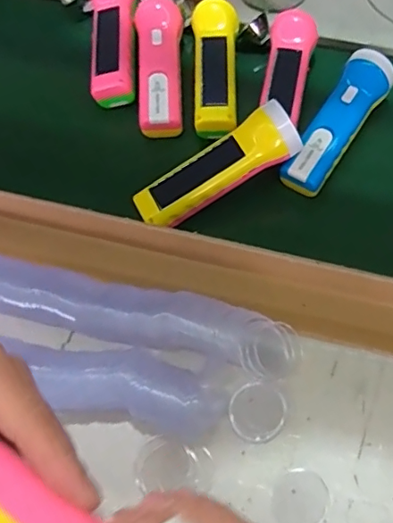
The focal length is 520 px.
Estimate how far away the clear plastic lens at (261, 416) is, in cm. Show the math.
Endpoints: (258, 381), (257, 443)
Actual size: about 5.0 cm
Size in pixels = sqrt((258 - 257)^2 + (443 - 381)^2) = 62 px
Distance from the camera = focal length * actual size / size in pixels = 520 * 5.0 / 62 = 41.9 cm
